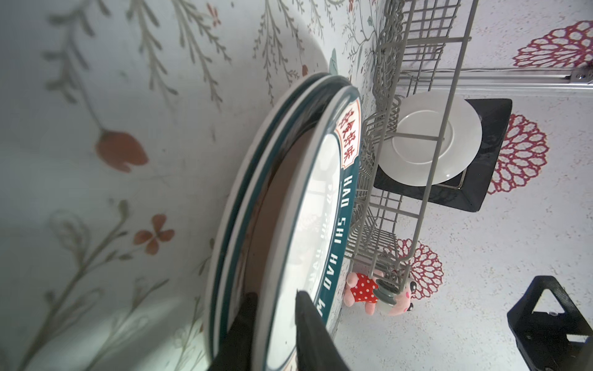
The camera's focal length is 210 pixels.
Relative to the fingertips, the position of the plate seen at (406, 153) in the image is higher.
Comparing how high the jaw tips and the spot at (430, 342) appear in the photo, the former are higher.
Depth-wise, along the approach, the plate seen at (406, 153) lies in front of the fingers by 33.1 cm.
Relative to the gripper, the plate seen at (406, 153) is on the right.
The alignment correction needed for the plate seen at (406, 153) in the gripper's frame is 24.8 cm right and 4.8 cm down.
